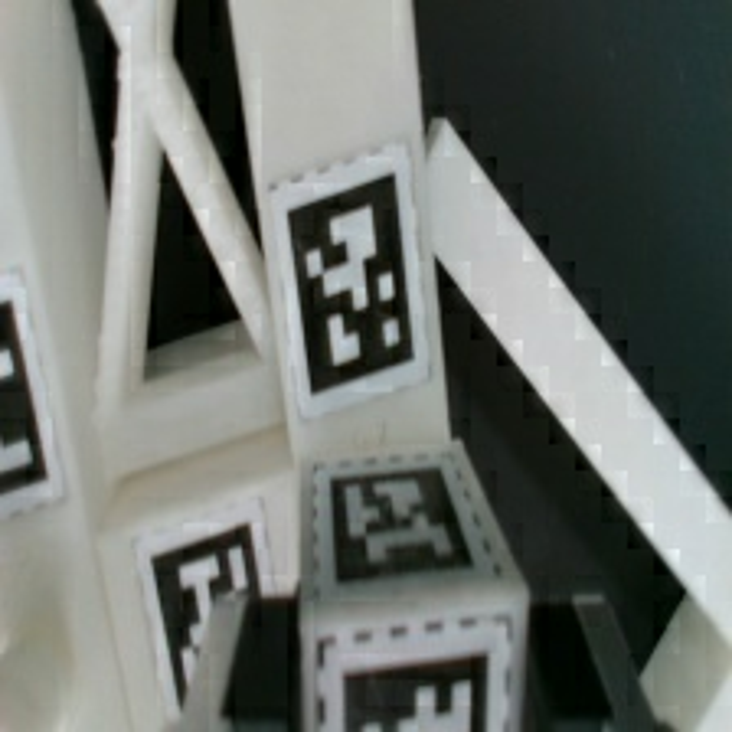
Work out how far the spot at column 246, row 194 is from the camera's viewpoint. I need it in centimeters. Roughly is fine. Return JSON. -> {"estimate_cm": 19}
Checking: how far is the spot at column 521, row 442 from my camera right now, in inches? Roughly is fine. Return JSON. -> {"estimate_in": 8}
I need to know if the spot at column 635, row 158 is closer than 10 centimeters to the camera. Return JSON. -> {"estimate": false}
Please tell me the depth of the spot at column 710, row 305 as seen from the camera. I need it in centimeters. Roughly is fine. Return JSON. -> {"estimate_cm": 20}
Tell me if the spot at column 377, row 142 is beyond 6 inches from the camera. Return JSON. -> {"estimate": false}
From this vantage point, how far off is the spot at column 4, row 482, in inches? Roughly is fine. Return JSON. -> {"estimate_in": 4}
